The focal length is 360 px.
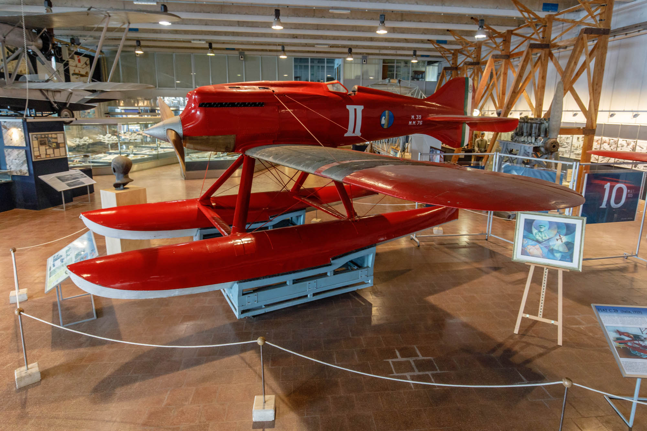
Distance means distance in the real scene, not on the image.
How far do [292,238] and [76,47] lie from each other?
15868 millimetres

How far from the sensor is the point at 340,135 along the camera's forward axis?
611cm

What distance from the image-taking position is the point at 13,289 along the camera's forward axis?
5.19 meters

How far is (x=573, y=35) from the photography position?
1455 cm

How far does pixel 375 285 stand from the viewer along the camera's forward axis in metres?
5.63

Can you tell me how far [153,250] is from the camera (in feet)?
14.2

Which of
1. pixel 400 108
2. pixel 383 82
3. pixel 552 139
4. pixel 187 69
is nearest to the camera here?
pixel 400 108

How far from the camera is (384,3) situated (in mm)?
11070

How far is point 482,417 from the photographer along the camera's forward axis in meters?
3.07

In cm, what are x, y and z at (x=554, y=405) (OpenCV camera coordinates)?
(207, 171, 323)

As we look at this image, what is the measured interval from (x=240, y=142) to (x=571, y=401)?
4.88m

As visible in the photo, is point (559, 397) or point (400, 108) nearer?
point (559, 397)

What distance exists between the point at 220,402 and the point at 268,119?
12.3 ft

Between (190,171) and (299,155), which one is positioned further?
(190,171)

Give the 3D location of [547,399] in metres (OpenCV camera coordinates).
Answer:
(2.05, 1.69, 3.30)

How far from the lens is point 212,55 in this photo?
73.8 ft

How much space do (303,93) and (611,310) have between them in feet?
15.2

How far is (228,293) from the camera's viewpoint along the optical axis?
4.73 m

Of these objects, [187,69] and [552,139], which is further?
[187,69]

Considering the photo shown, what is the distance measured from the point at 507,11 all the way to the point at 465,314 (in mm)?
11587

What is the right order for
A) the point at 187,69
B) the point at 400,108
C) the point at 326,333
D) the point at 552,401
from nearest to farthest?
the point at 552,401 → the point at 326,333 → the point at 400,108 → the point at 187,69

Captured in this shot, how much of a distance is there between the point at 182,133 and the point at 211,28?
1175 centimetres

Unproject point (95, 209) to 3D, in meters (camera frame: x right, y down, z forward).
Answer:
(-6.08, -0.17, 9.60)
